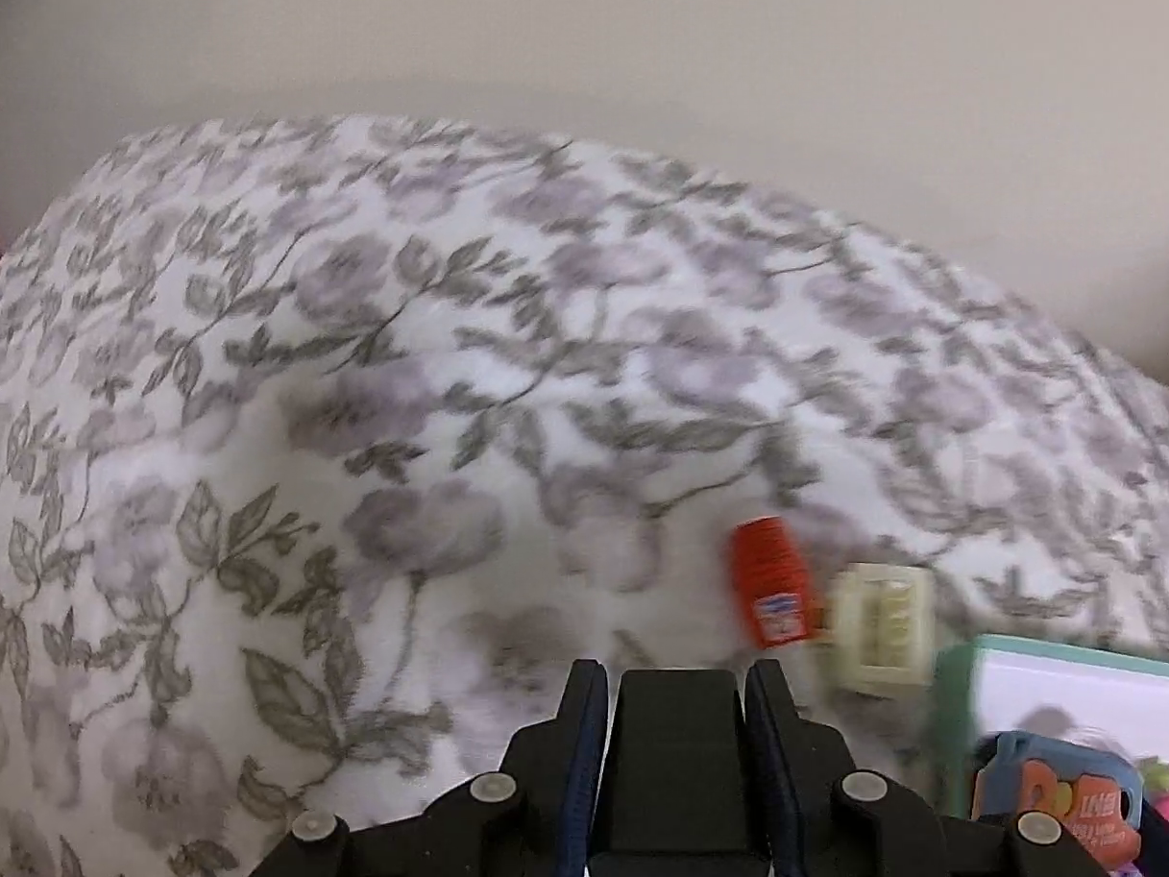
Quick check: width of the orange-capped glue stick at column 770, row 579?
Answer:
2.9 cm
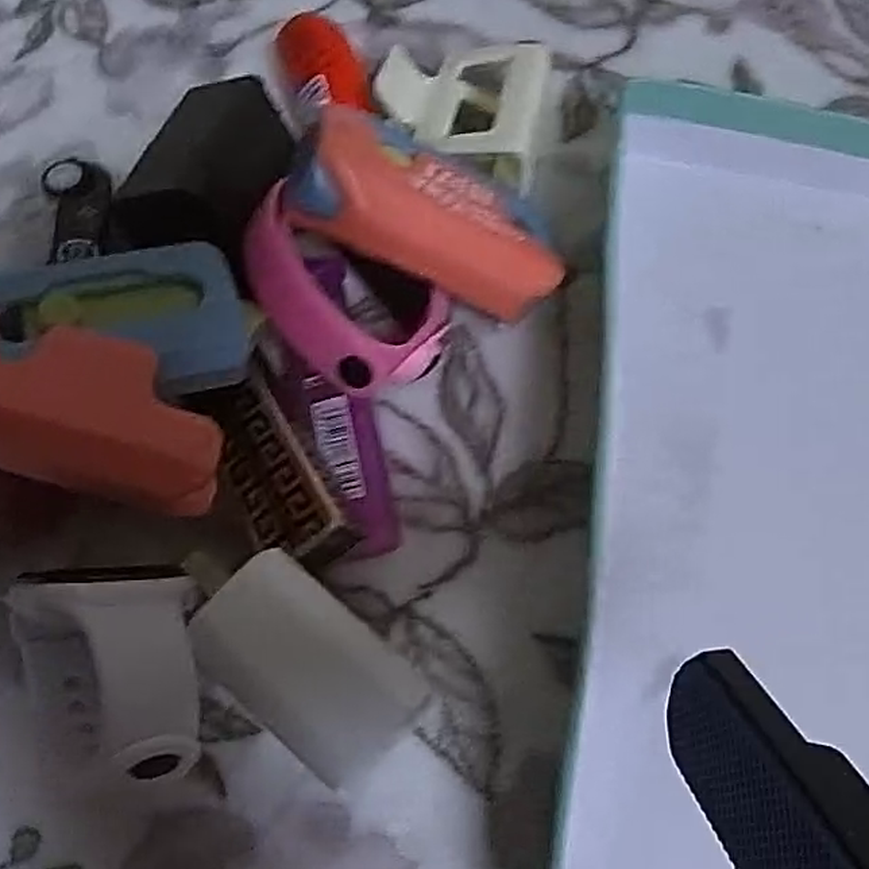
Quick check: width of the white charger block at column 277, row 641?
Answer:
2.6 cm
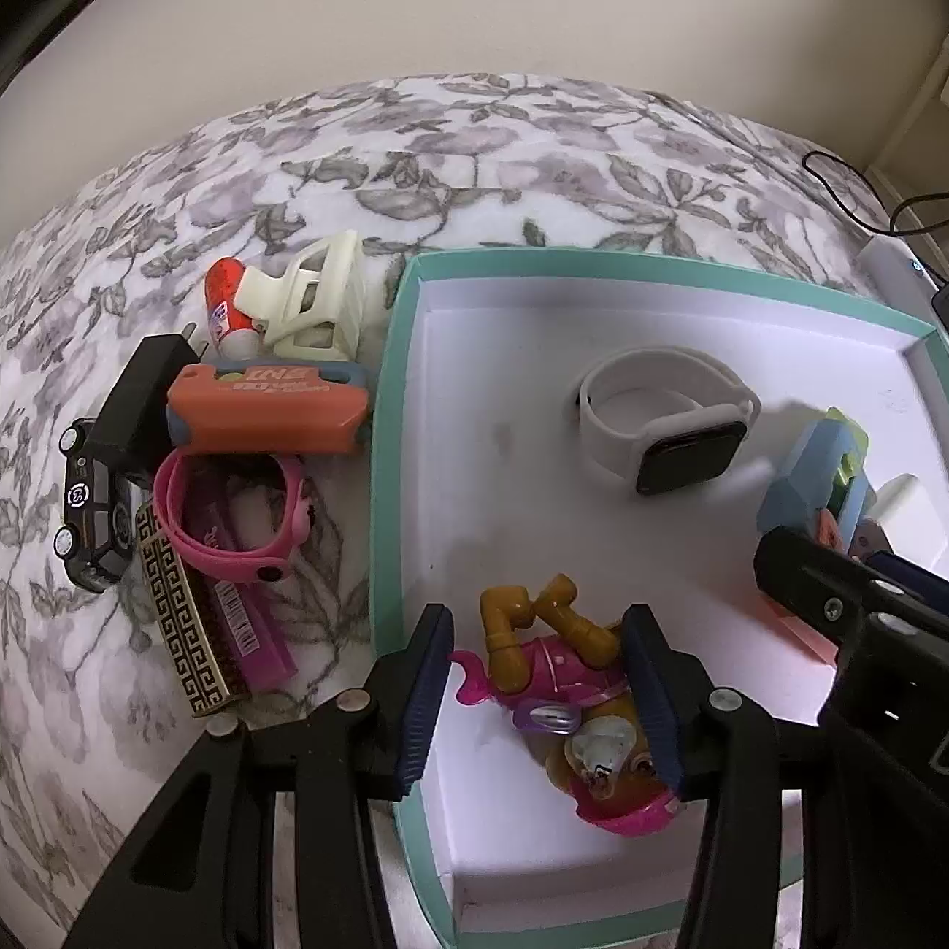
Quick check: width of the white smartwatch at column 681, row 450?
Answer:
5.5 cm
